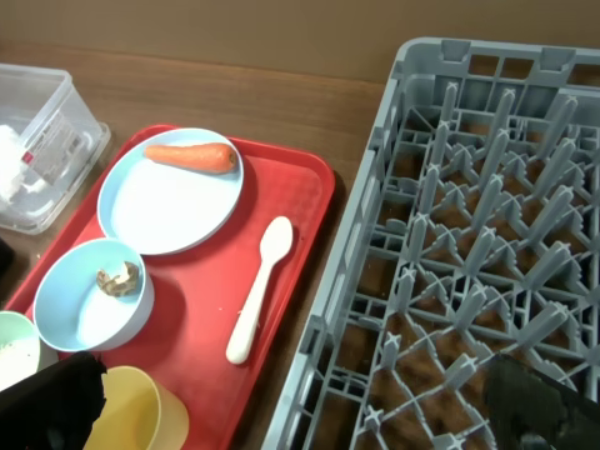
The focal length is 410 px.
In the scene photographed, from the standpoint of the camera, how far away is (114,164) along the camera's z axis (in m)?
0.536

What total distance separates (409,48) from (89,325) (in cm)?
44.7

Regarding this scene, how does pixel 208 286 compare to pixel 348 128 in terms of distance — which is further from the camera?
pixel 348 128

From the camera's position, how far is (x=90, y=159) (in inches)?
21.72

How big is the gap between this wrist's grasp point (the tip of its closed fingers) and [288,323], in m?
0.310

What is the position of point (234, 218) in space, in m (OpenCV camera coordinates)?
(-0.077, -0.008, 0.471)

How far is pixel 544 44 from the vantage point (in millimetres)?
434

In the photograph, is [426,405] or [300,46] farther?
[300,46]

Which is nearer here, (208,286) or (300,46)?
(208,286)

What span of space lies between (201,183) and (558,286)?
39.4 cm

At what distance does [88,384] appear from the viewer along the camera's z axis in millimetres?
89

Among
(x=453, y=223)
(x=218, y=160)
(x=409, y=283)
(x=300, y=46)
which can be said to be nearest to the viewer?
(x=409, y=283)

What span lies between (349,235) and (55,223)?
0.396 m

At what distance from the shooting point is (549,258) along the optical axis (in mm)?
319

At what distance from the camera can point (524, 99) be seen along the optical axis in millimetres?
449

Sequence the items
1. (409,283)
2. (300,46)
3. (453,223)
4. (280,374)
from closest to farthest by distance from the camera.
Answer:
(409,283)
(280,374)
(453,223)
(300,46)

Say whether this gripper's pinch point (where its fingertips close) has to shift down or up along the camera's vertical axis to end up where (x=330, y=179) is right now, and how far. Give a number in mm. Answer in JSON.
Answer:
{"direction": "up", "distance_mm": 86}

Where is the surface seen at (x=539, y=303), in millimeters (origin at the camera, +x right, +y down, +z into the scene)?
(213, 70, 363)

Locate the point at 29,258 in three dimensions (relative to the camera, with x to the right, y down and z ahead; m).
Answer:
(-0.334, 0.041, 0.489)

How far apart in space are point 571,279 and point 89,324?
47.2 centimetres

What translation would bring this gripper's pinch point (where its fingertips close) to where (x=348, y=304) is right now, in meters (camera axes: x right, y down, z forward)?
(0.046, 0.038, 0.278)

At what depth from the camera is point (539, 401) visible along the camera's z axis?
0.076 metres

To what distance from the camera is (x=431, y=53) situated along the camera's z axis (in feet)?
1.431

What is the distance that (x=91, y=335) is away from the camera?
415mm

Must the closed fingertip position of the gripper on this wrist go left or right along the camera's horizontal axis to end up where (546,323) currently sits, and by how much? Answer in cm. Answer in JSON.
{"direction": "right", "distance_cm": 18.3}

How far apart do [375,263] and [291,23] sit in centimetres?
32.8

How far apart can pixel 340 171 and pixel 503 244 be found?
0.638 ft
